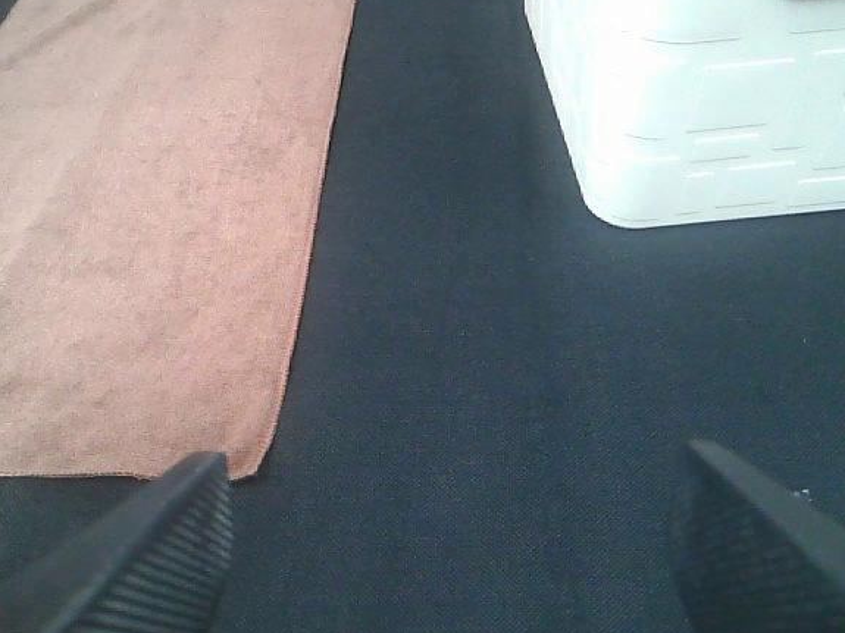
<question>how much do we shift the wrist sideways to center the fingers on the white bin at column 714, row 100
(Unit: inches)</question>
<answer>right 5 in</answer>
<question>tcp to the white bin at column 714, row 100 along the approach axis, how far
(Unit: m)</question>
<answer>0.25 m</answer>
